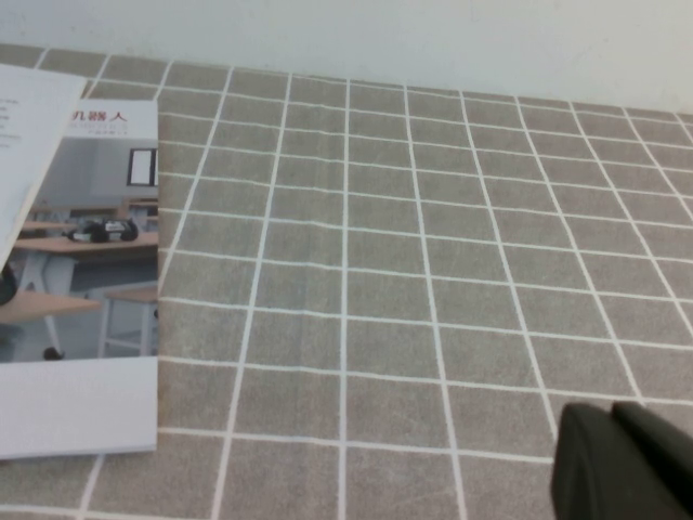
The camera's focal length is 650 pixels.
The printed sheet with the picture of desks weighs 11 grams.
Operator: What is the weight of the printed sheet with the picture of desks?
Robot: It weighs 11 grams.
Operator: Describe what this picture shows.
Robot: A grey surface with a grid of white lines has printed papers lying on its left side, and part of a dark gripper shows in the bottom right corner.
Operator: Please report the distance between the lens and the surface at (480,167).
Robot: 19.5 inches
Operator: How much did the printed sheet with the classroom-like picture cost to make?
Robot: I can't tell its cost from the photo.
Operator: Depth of the surface at (437,254) from the viewer?
Robot: 16.0 inches
Operator: Taking depth into account, what's the distance between the surface at (113,230) and the brochure @ (76,270)?
Robot: 1.5 inches
Operator: Give me the range from the camera to the brochure @ (76,270).
Robot: 13.4 inches
